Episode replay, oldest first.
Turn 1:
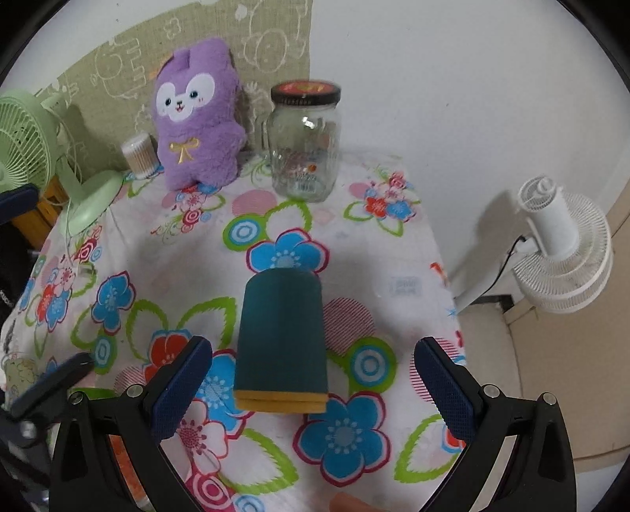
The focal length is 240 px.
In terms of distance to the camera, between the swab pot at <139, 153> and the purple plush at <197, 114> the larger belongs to the swab pot.
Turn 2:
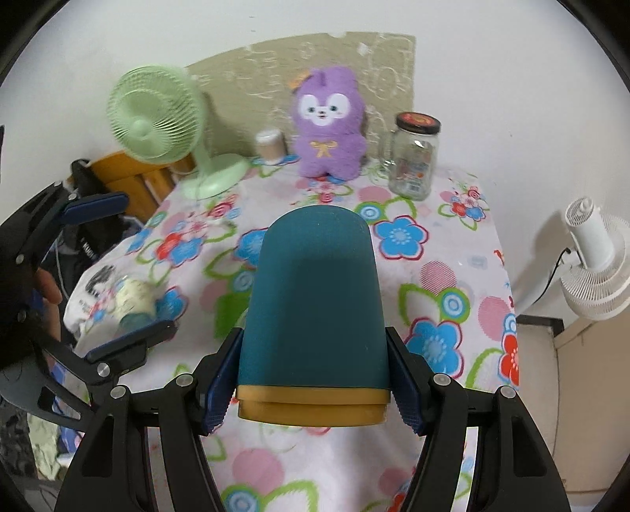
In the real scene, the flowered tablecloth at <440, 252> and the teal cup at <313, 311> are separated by 295 millimetres, point to point.
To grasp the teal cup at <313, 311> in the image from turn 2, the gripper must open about 58 millimetres.
